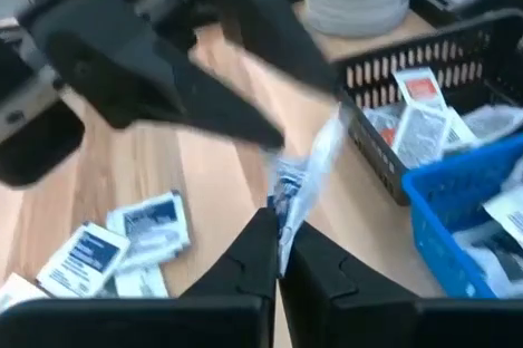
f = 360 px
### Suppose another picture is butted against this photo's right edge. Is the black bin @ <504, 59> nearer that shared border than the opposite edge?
Yes

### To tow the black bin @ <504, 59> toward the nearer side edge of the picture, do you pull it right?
Yes

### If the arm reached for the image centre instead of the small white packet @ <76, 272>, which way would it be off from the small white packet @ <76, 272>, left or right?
Right

